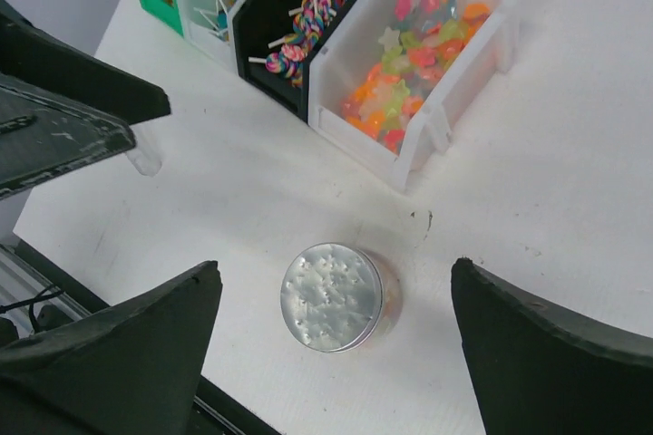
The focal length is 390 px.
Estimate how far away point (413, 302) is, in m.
0.337
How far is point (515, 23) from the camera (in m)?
0.297
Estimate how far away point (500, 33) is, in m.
0.294
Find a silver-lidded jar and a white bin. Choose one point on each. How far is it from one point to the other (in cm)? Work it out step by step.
Silver-lidded jar: at (341, 301), depth ≈ 29.3 cm
White bin: at (349, 54), depth ≈ 35.4 cm
Offset in the image plane ≈ 21.1 cm
Depth offset = 35.4 − 29.3 = 6.1 cm
Total distance = √(offset in the image plane² + depth offset²) = √(21.1² + 6.1²) = 22.0 cm
